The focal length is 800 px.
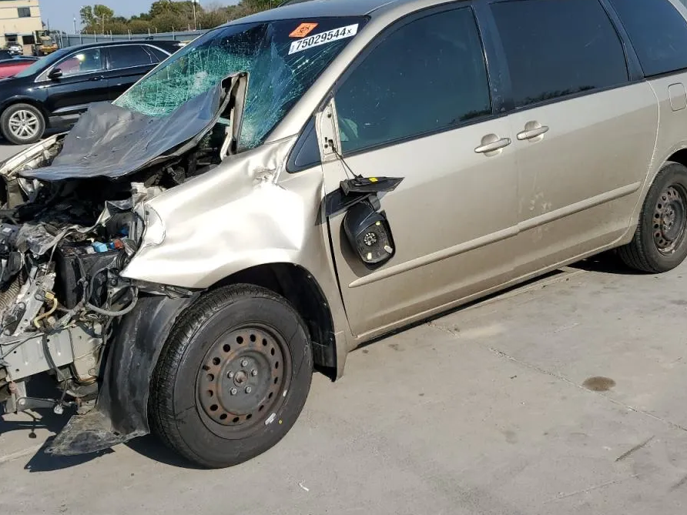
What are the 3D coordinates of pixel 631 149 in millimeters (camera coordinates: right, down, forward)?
(1694, -636, 4781)

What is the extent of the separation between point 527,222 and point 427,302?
756 millimetres

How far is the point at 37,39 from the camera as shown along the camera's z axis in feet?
199

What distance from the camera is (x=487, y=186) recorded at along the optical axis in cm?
404

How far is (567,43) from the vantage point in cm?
454

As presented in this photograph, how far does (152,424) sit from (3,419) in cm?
114

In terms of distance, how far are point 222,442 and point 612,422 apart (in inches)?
68.1

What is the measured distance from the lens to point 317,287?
3543 mm

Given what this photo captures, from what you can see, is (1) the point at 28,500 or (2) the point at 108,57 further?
(2) the point at 108,57

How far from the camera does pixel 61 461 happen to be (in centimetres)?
359

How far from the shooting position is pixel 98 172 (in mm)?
3451

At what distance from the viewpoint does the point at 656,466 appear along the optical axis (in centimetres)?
332

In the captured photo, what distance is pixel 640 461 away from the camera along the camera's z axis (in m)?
3.36

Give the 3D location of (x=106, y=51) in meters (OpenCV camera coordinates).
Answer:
(-4.26, -3.70, 14.21)

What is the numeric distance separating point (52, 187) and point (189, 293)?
56.3 inches

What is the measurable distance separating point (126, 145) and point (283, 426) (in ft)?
5.11

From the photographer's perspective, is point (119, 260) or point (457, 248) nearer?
point (119, 260)

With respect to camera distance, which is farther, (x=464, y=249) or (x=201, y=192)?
(x=464, y=249)

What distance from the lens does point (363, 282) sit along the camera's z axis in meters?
3.68

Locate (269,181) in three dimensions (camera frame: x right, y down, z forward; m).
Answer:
(-0.31, -0.32, 3.38)

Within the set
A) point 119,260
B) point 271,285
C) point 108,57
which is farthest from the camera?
point 108,57

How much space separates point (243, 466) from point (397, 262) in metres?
1.14

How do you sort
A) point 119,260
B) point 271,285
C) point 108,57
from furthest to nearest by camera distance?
point 108,57
point 271,285
point 119,260
